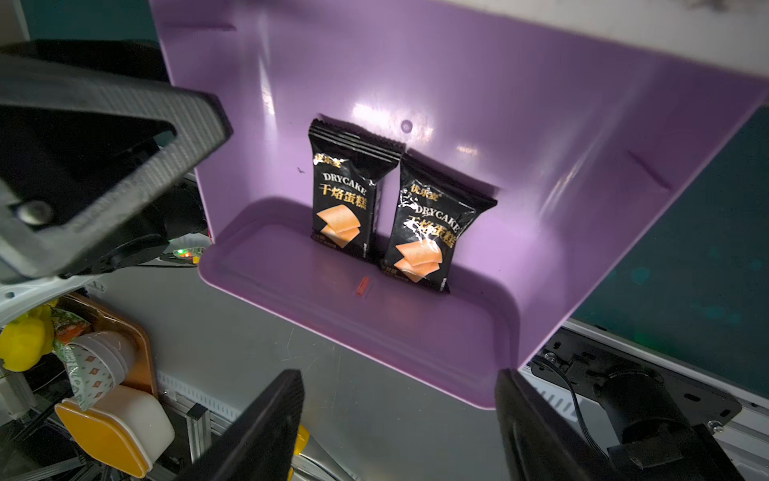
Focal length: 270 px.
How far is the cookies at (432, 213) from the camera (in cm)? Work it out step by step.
True size ≈ 8.6 cm
Edges: (402, 279), (451, 174)
Size in the image = √((451 − 402)² + (279 − 174)²) = 116 px
Depth = focal length × true size ÷ size in the image = 270 × 8.6 ÷ 116 = 20.0 cm
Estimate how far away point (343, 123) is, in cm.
18.9
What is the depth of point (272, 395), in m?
0.081
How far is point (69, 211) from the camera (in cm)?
9.8
